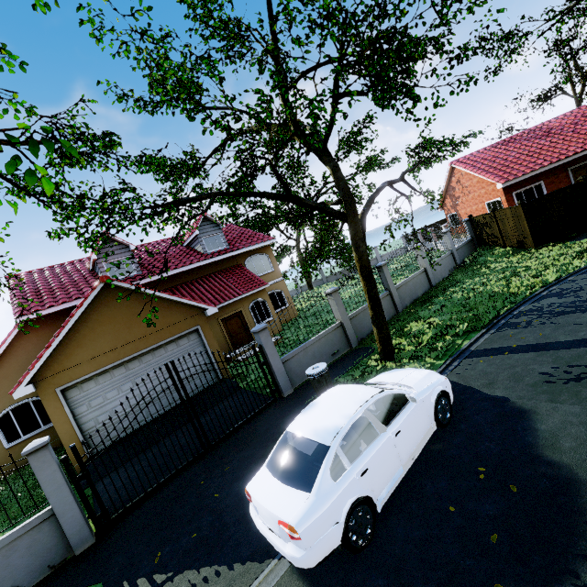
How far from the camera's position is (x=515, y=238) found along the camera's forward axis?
16.5 m

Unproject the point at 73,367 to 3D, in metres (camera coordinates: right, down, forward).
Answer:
(-7.51, 2.53, 10.04)

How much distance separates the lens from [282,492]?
4.20 meters

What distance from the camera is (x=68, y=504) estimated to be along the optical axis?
6141mm

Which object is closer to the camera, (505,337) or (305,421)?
(305,421)

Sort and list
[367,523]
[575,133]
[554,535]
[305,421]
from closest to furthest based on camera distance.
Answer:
1. [554,535]
2. [367,523]
3. [305,421]
4. [575,133]

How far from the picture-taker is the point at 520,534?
3.50 m

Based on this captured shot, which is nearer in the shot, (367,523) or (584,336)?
(367,523)

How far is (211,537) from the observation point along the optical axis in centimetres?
523

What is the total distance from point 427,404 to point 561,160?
74.7 feet

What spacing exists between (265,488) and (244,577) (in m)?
1.29

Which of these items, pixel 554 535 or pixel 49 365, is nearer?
pixel 554 535

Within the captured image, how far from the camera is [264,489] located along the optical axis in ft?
14.5

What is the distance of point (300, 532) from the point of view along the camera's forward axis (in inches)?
143

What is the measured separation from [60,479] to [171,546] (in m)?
2.87

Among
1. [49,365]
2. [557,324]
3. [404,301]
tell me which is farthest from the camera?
[404,301]

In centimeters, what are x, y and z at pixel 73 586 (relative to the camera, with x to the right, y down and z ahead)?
(-397, 529, 530)

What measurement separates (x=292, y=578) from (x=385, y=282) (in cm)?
1180

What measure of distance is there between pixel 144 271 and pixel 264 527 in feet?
53.5

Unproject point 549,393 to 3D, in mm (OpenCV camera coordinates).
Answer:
(4787, 1858, 5480)

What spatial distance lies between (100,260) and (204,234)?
20.9 feet

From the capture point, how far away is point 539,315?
851 centimetres

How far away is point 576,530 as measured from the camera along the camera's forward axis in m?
3.32
